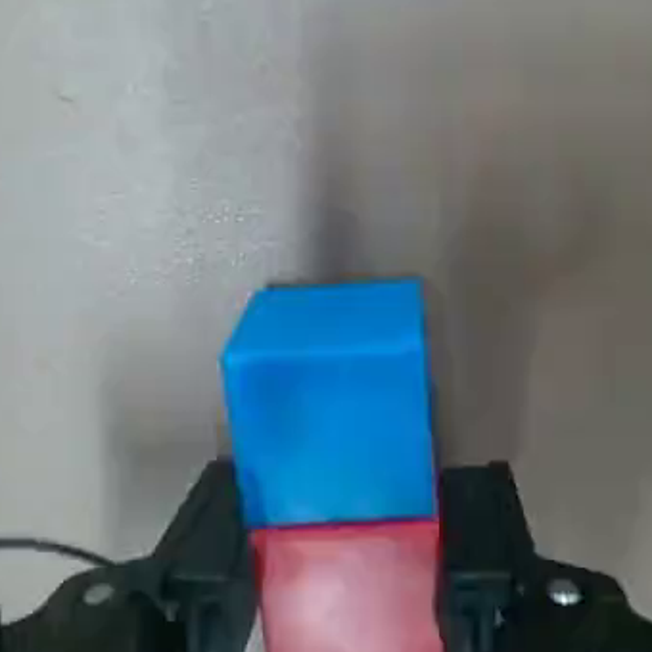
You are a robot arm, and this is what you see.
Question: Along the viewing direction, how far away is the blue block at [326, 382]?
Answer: Estimated at 4.9 in.

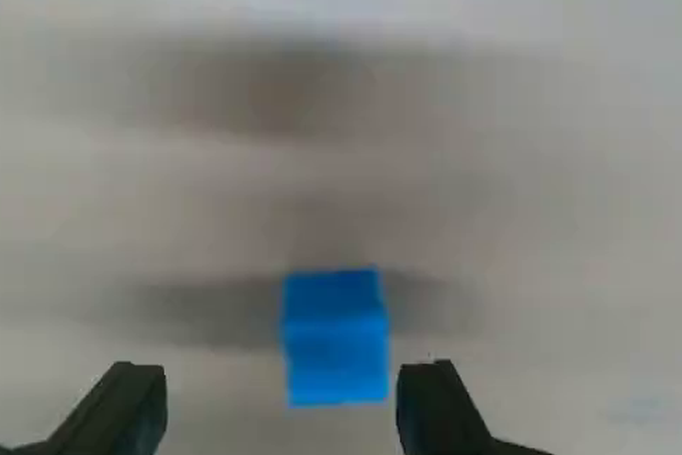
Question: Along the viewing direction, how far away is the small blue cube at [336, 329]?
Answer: Estimated at 7.3 in.

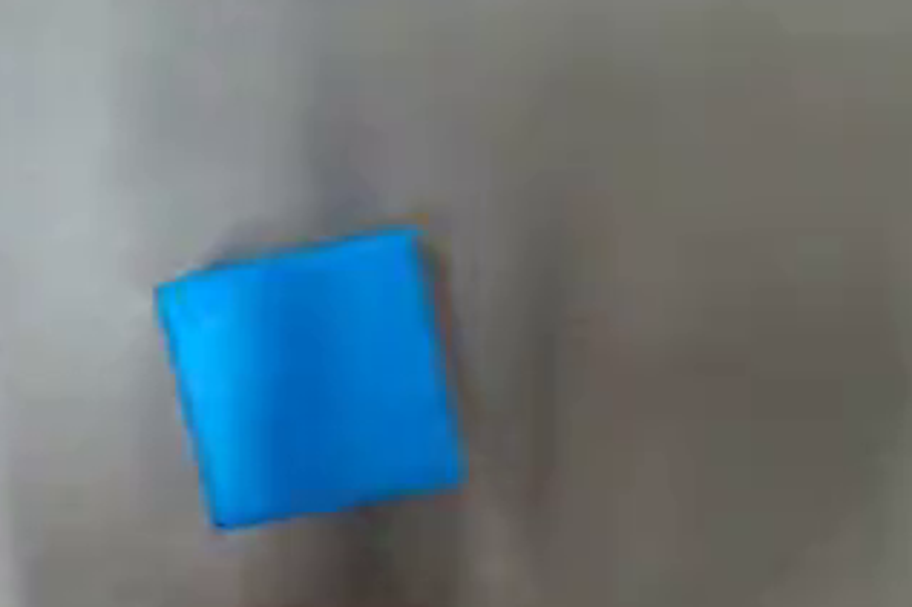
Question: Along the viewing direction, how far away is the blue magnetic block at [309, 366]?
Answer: Estimated at 6.0 in.

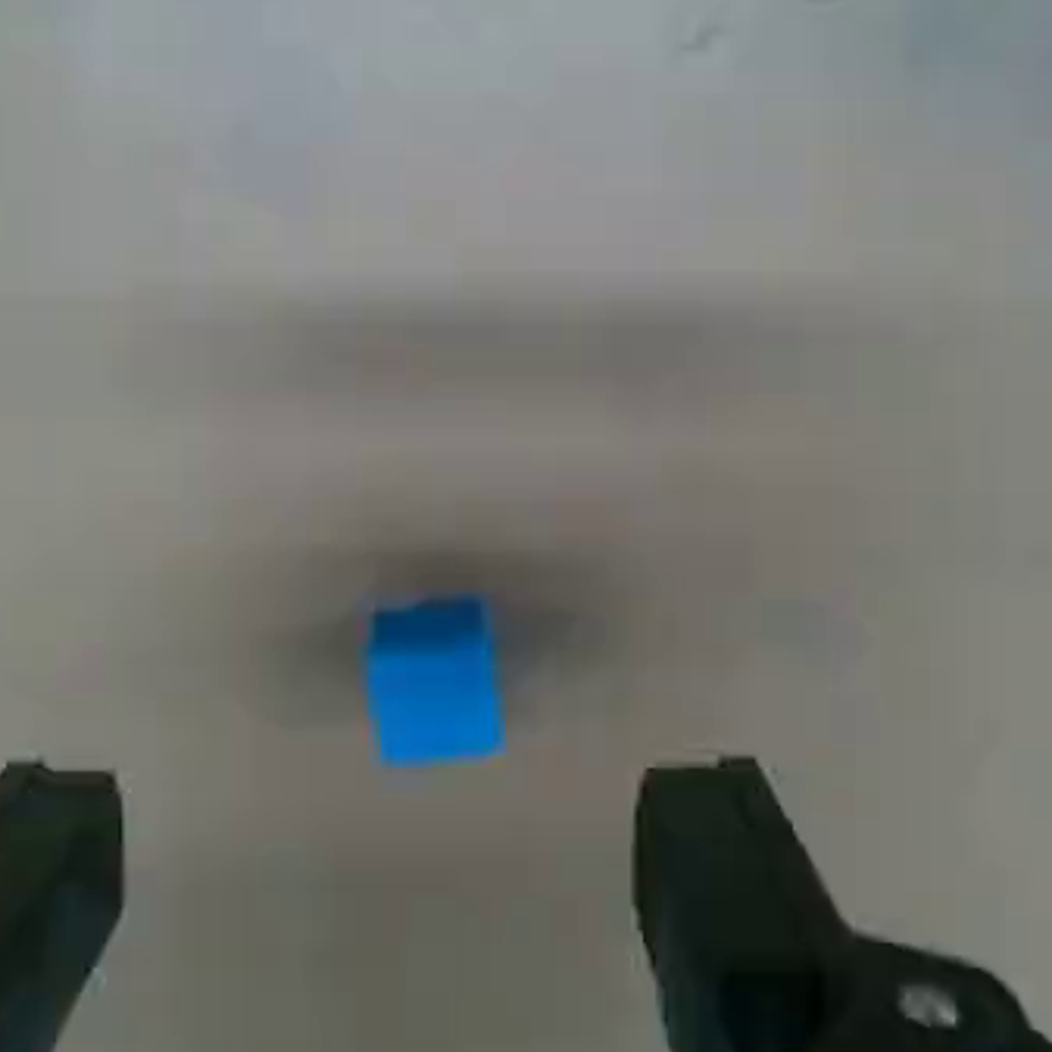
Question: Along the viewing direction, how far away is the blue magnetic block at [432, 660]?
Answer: Estimated at 13.3 in.

